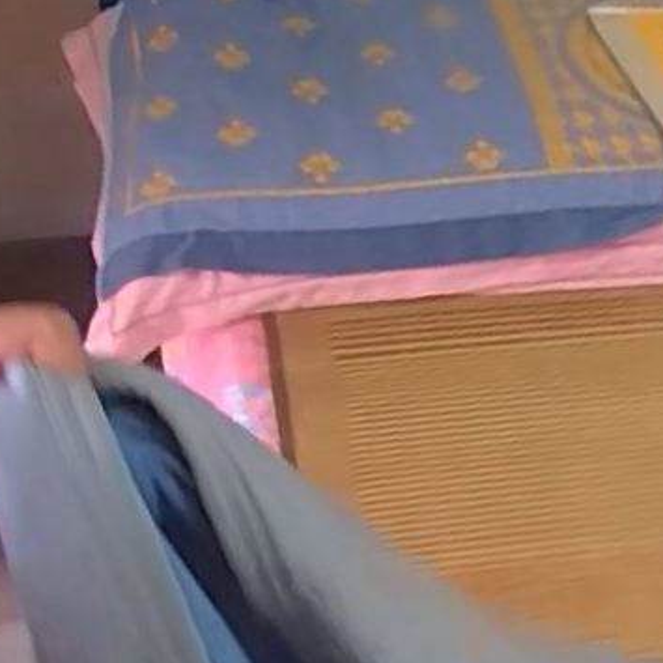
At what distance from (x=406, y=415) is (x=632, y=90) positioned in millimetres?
374

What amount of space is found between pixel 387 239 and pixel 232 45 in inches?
9.56

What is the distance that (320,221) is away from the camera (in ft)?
3.06

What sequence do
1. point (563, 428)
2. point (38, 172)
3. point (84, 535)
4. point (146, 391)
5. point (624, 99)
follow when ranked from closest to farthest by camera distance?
point (84, 535)
point (146, 391)
point (563, 428)
point (624, 99)
point (38, 172)

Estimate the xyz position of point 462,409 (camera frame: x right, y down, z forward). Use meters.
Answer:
(0.105, 0.062, 0.898)

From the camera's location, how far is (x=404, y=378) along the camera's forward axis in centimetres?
91.9

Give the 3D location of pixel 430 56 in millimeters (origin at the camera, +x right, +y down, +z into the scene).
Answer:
(94, -260, 1033)

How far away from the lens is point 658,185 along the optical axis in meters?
0.95

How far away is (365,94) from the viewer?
992 mm

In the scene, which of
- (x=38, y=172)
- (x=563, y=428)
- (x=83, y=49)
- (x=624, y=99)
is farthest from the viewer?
(x=38, y=172)

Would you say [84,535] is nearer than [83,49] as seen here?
Yes

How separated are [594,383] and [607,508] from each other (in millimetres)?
115

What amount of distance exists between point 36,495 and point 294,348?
1.991 ft

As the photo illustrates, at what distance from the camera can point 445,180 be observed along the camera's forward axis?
0.95 metres

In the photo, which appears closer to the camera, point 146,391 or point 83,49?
point 146,391

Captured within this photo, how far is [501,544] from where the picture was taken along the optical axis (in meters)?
0.83

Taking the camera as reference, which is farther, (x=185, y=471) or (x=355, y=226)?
(x=355, y=226)

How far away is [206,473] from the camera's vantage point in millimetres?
372

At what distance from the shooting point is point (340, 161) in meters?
0.95

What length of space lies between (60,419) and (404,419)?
23.19 inches

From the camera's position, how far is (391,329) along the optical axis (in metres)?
0.95

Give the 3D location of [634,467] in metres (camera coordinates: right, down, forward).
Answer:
(0.235, 0.105, 0.882)

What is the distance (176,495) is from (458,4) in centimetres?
81.3
